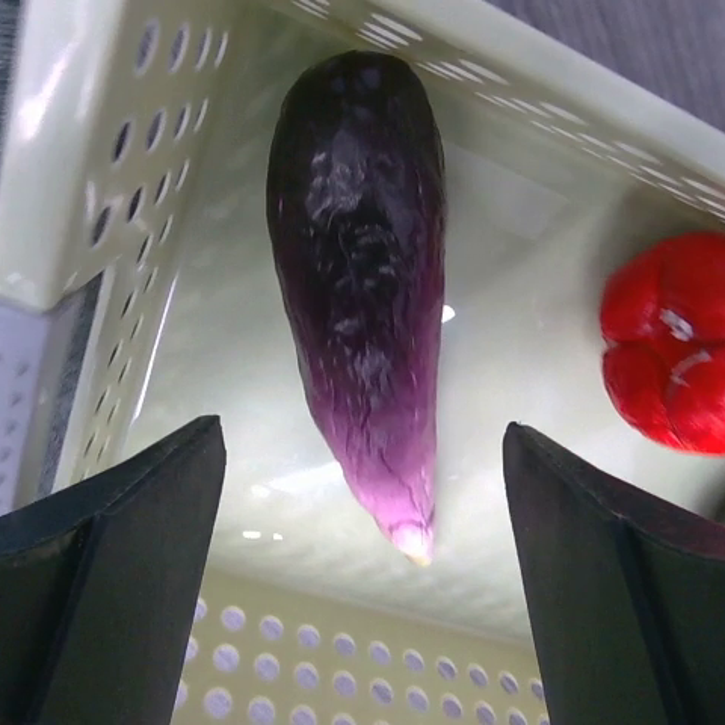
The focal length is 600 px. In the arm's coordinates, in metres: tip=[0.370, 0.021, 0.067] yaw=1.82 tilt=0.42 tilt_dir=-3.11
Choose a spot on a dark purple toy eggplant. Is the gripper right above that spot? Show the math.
Dark purple toy eggplant: at (355, 185)
Going straight down, the gripper lands at: (360, 423)
Error right in the picture ≈ -0.002 m
Error up in the picture ≈ 0.061 m
Picture right, in the arm's axes = (cos(yaw), sin(yaw)) = (cos(1.82), sin(1.82)) = (-0.247, 0.969)
Picture up, in the arm's axes = (-sin(yaw), cos(yaw)) = (-0.969, -0.247)
Move = error right × picture right + error up × picture up = -0.002 × (-0.247, 0.969) + 0.061 × (-0.969, -0.247) = (-0.059, -0.017) m
New position = tip + move = (0.370, 0.021) + (-0.059, -0.017) = (0.311, 0.004) m
Length of the move = √((-0.059)² + (-0.017)²) = 0.061 m
Lined up (within 0.02 m)? 0.061 ≥ 0.02, so no
